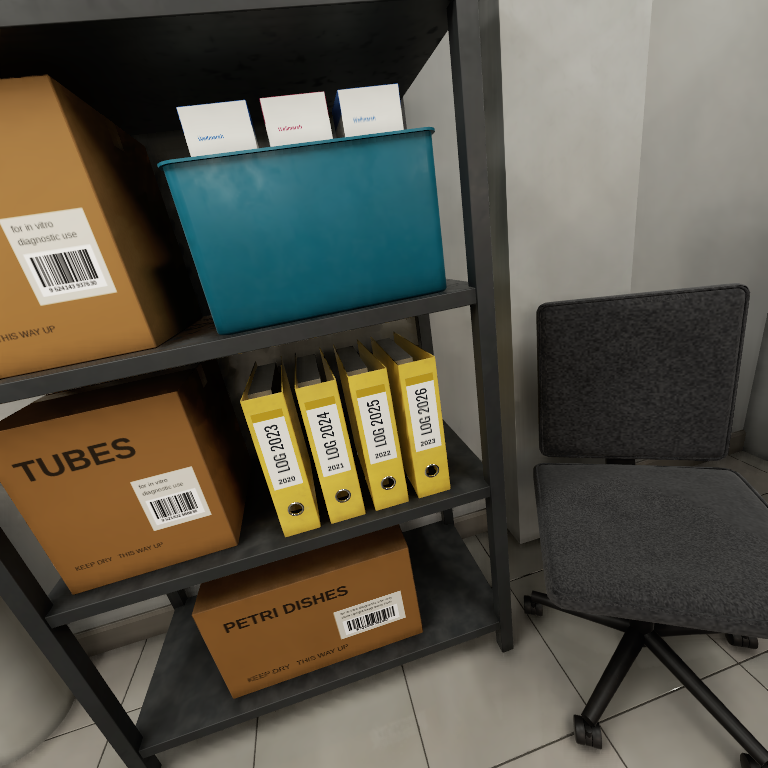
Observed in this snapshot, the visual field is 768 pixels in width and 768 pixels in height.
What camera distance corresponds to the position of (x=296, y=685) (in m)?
0.92

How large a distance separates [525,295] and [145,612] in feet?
5.14

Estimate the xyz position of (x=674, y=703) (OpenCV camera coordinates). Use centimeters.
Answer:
(67.9, 74.7, 86.3)

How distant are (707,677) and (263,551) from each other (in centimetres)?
110.9

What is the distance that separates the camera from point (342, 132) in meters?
0.61

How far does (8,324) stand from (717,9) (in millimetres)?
1835

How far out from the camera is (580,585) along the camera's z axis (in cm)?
68.5

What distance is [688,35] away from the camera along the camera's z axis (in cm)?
103.0

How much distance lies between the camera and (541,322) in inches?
36.93

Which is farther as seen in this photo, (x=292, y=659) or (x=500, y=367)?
(x=500, y=367)

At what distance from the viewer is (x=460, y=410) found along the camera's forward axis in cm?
125.2

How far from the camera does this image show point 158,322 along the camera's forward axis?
2.133ft

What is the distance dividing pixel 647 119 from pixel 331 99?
3.075 ft

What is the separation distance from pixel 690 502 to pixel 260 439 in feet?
3.04

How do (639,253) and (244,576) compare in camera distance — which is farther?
(639,253)

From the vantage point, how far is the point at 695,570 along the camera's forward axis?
0.66 meters

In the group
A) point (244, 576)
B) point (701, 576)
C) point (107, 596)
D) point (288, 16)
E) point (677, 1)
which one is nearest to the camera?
point (288, 16)

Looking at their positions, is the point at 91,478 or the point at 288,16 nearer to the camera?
the point at 288,16

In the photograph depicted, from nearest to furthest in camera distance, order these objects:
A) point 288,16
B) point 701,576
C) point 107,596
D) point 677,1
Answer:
point 288,16, point 701,576, point 107,596, point 677,1

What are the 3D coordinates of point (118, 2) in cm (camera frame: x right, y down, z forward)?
(-32.5, -46.7, 45.2)

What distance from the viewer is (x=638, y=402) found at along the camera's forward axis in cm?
91.7

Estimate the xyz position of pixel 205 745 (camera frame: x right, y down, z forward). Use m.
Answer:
(-0.453, 0.917, 0.937)

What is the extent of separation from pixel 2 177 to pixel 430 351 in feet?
3.01
